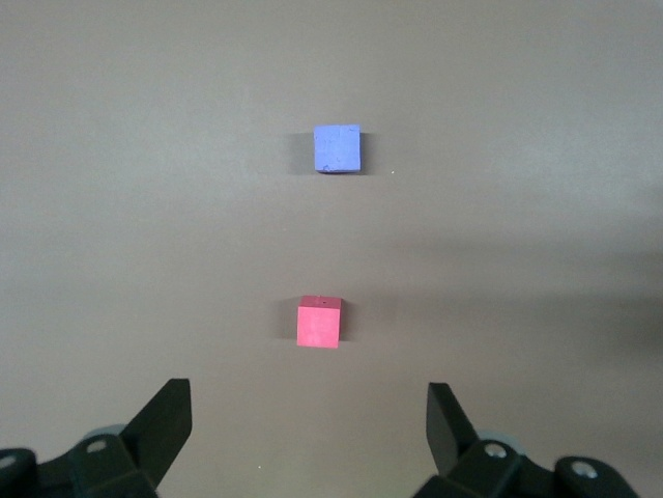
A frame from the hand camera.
If paint floods the photo upward from the bottom, does the pinkish-red cube at (318, 313) stay clear of it longer than the purple-blue cube at (335, 140)?
Answer:
No.
If pixels are streamed from the bottom row upward, does the purple-blue cube at (335, 140) arrive after the pinkish-red cube at (318, 313)?
Answer:
Yes.
